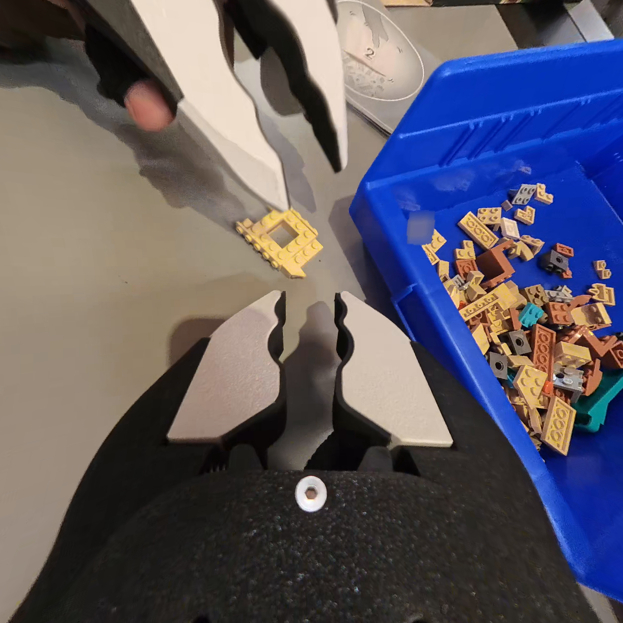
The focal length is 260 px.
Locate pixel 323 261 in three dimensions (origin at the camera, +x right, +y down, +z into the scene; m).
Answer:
(0.008, -0.035, 0.183)

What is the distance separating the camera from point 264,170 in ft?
0.370

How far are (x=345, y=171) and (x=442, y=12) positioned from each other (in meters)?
0.270

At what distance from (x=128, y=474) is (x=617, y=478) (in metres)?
0.222

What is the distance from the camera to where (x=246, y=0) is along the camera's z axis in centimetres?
10.5

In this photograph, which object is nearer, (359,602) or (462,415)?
(359,602)

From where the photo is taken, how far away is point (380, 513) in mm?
47

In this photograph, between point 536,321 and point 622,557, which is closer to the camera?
point 622,557

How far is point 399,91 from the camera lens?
0.240 meters

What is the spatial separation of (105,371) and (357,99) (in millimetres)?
276

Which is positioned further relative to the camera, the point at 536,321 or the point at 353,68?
the point at 353,68

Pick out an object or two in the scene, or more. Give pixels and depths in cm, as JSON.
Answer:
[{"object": "table", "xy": [101, 269], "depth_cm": 15.3}]

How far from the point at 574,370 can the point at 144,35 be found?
282mm

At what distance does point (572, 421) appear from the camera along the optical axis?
169 mm

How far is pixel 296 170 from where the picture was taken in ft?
0.652

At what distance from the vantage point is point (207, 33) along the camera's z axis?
9.1cm

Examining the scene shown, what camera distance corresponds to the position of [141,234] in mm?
162

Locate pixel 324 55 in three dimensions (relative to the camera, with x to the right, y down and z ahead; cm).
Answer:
(0.6, -11.3, 11.5)
